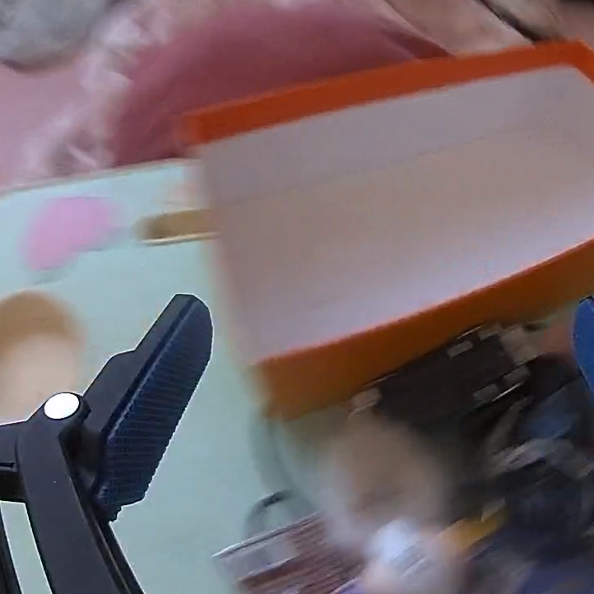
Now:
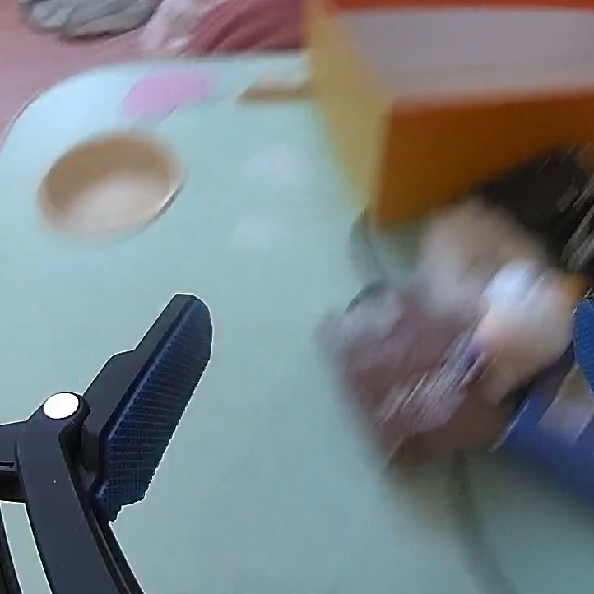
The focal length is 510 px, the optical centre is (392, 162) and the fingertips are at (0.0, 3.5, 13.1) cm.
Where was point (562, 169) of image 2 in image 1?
[485, 348]
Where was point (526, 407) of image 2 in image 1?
out of view
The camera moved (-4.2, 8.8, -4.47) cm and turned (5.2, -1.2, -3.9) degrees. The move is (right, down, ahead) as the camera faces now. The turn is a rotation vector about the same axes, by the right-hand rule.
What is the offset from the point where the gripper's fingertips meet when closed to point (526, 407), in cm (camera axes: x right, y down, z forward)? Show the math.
In image 1: out of view, so can't triangulate
Depth by eye ≈ 14.1 cm
Right of the camera ≈ 4.2 cm
Down from the camera ≈ 7.6 cm
Offset = (right, down, depth) - fingertips = (4.2, 7.6, 14.1) - (0.0, 3.5, 13.1) = (4.2, 4.1, 1.0) cm
If I closed now, would that point be between the fingertips? no
